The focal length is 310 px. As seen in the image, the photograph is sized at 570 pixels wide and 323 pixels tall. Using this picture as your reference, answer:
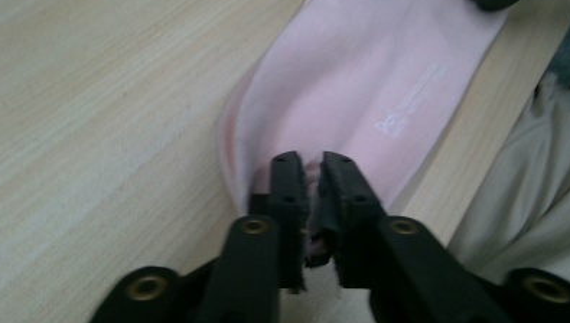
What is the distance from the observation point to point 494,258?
8.45 inches

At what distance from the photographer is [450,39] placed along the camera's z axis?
0.492 ft

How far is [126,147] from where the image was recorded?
11.5 centimetres

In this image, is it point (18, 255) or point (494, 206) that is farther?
point (494, 206)

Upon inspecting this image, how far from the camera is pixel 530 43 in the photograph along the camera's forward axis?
0.169 metres

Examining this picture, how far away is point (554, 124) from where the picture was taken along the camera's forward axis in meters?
0.212

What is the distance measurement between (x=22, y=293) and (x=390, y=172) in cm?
12.7

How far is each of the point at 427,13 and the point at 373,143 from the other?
0.256ft

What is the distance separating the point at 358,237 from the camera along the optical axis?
0.247 feet

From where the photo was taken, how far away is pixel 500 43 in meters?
0.165

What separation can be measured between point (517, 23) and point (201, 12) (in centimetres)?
16.9

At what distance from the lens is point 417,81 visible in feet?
0.439

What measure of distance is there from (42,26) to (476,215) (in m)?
0.270

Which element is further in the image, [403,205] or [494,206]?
[494,206]

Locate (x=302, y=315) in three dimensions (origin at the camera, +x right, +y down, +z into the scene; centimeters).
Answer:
(0.6, 5.2, 10.6)

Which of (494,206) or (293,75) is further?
(494,206)

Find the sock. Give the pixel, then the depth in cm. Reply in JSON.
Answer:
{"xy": [352, 84], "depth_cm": 12.5}

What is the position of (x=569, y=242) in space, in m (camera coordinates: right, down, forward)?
(0.174, 0.050, 0.192)
